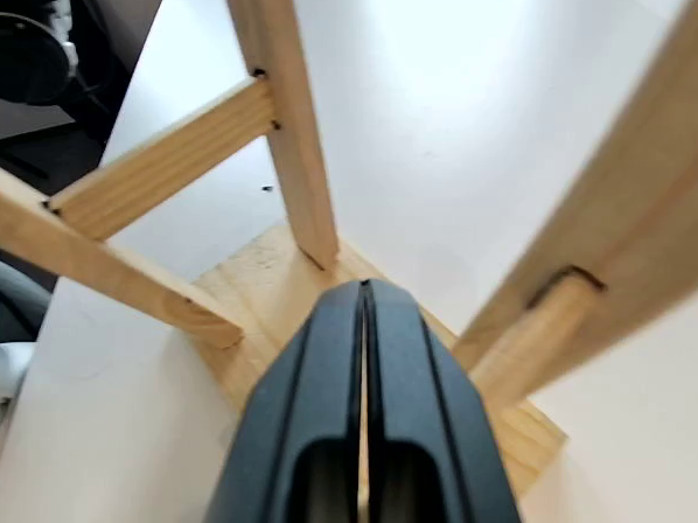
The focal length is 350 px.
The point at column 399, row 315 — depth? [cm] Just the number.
7.5
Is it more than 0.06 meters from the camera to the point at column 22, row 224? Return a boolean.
true
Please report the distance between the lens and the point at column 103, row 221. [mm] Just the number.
151
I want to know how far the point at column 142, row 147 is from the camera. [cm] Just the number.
15.0
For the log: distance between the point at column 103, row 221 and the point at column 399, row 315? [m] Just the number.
0.140
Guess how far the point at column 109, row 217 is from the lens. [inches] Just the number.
6.0
